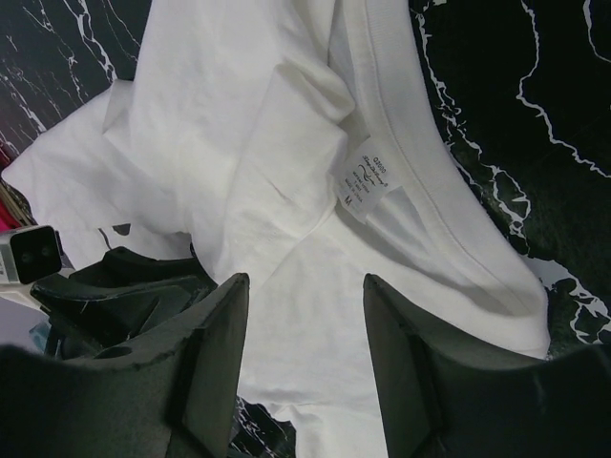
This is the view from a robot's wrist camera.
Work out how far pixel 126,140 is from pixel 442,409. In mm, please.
~259 mm

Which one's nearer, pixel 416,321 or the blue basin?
not in view

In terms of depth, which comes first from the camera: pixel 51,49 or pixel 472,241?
pixel 472,241

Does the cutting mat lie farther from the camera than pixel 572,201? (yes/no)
not in the image

